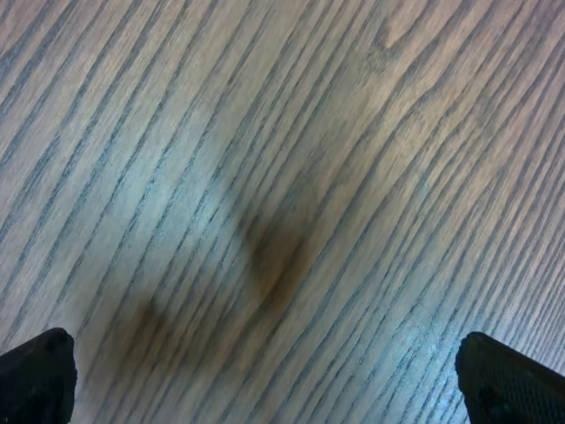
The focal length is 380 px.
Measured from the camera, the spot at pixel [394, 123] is 6.0 inches away.
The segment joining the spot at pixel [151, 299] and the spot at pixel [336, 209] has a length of 3.1 inches.
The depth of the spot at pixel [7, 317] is 5.4 inches.
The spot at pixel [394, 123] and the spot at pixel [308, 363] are 3.9 inches apart.
